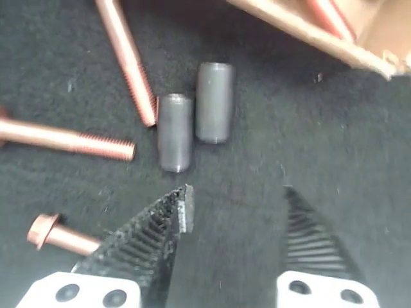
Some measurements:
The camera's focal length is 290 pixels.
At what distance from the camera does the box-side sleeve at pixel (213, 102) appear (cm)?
14.1cm

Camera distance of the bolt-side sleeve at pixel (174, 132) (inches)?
5.6in

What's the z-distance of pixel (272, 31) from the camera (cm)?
13.9cm

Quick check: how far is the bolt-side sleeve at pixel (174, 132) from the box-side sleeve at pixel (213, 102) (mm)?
24mm

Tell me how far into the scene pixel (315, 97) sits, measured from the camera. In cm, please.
14.8cm

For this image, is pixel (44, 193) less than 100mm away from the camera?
no

